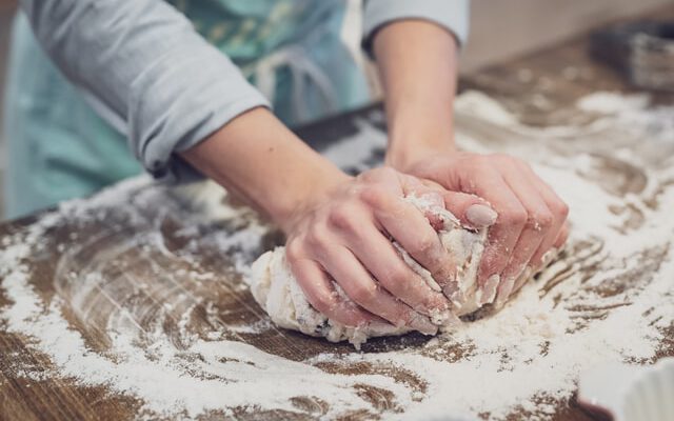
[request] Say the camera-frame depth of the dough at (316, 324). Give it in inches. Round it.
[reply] 35 inches.
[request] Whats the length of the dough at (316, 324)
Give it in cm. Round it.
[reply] 20 centimetres.
